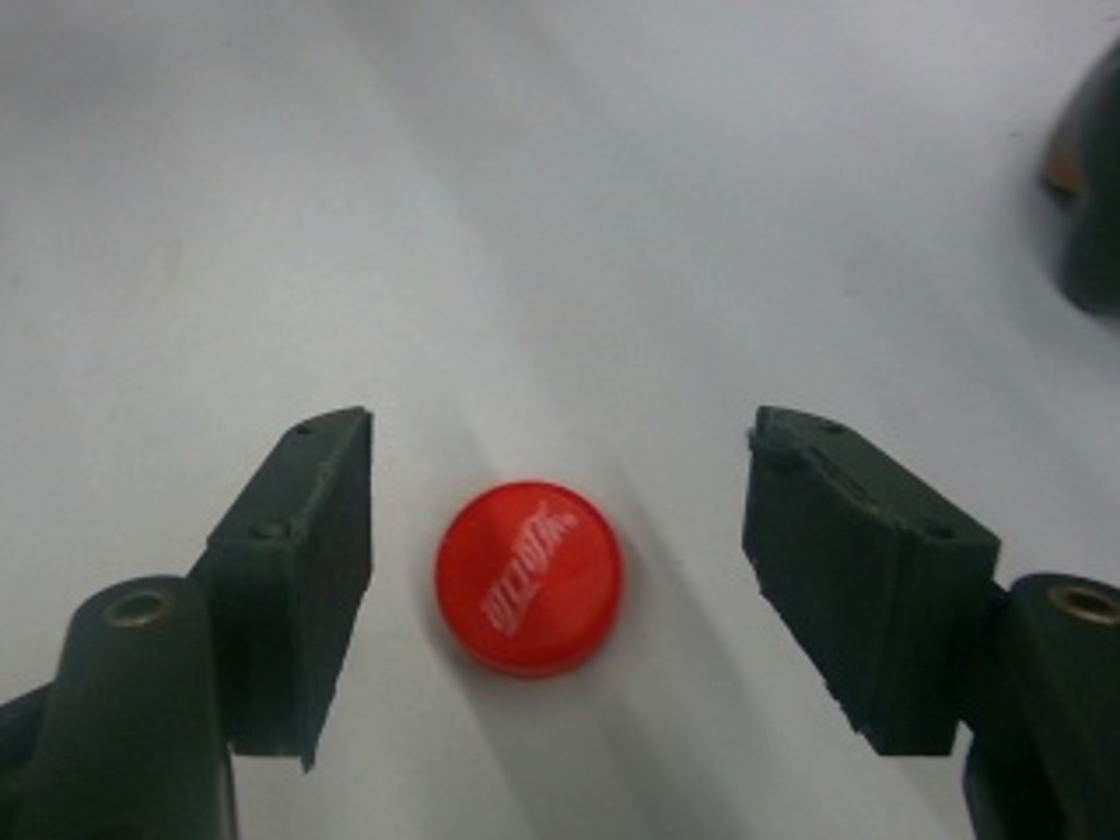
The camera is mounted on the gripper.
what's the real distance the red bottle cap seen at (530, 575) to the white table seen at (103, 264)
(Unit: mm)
111
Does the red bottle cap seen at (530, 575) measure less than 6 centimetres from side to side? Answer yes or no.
Yes
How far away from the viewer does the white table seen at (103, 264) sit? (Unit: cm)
15.7
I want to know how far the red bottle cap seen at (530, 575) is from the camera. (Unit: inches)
4.5
